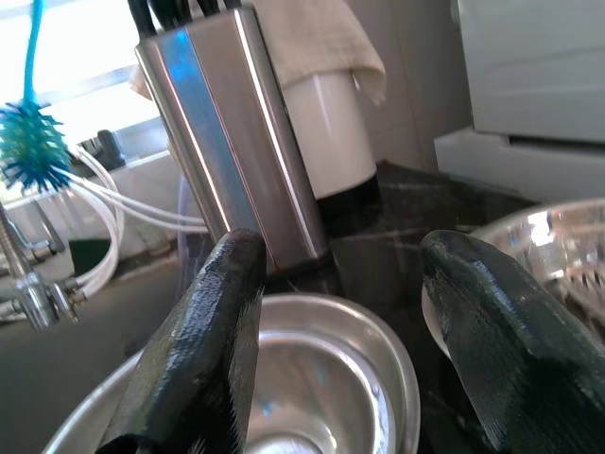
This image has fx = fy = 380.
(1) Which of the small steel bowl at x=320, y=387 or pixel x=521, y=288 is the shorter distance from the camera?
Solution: pixel x=521, y=288
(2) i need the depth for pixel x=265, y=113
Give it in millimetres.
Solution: 319
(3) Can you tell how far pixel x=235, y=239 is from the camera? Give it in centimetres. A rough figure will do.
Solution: 9
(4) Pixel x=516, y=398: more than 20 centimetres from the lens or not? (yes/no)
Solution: no
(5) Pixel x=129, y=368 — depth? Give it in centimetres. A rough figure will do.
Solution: 23
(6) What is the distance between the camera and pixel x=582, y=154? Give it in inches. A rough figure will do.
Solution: 14
